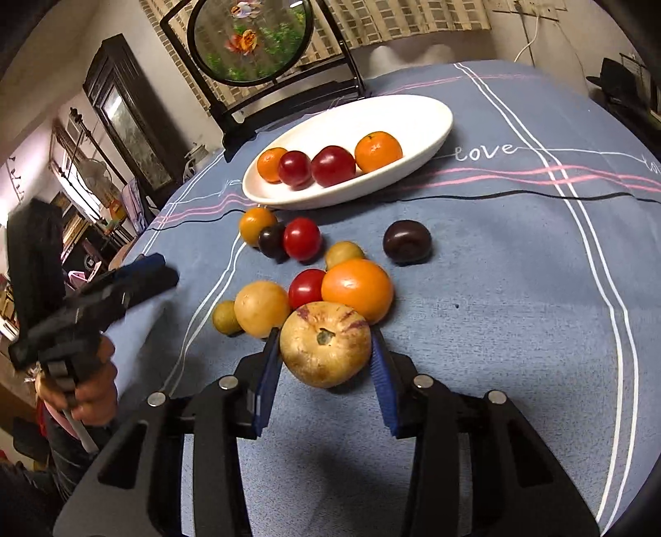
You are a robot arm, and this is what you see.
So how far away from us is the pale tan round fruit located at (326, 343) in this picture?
That's 0.100 metres.
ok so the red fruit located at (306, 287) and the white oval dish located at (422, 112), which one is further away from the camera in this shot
The white oval dish sits farther back.
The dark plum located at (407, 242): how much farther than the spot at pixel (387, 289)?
0.020 metres behind.
